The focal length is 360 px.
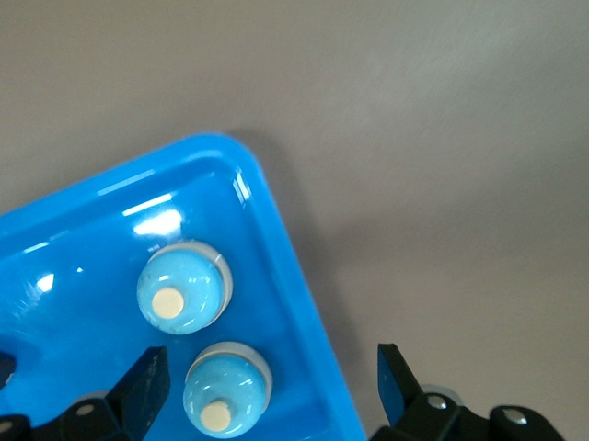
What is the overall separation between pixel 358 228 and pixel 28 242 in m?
0.239

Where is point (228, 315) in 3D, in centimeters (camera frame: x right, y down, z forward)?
(-5.1, 7.1, 26.8)

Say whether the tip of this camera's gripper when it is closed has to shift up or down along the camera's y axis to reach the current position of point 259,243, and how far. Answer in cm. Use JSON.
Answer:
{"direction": "up", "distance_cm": 4.5}

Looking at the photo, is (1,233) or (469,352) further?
(469,352)

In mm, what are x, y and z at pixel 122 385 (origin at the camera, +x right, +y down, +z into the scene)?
(-58, 54, 117)

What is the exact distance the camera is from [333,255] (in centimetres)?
25.9

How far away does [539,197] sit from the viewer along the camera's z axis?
0.795ft

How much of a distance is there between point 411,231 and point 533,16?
0.158 m

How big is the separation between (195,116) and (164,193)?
0.059 meters

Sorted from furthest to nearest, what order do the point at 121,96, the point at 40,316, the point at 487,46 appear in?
the point at 40,316 > the point at 121,96 > the point at 487,46

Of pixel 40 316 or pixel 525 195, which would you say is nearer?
pixel 525 195

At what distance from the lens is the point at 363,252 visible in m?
0.257

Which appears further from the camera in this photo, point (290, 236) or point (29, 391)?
point (29, 391)

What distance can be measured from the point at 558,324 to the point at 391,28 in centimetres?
24.0

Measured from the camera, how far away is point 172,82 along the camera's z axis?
250 millimetres

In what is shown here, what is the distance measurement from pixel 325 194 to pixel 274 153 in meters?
0.046

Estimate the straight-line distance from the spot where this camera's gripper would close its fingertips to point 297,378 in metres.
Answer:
0.124

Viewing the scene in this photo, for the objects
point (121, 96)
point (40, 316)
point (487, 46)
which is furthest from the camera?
point (40, 316)

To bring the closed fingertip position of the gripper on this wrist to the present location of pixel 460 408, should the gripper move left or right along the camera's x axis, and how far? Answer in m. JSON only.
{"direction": "right", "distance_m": 0.058}

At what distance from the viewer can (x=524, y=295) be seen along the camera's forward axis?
0.253m

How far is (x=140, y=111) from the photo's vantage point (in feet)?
0.834

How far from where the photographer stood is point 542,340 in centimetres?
25.7

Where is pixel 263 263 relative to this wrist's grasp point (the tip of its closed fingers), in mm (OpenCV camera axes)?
(-13, -30, 96)

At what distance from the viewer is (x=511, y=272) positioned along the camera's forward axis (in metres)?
0.251

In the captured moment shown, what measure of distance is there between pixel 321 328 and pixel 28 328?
233mm

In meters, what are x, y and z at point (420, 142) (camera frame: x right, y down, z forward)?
(0.084, -0.054, 0.243)

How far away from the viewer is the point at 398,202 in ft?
0.821
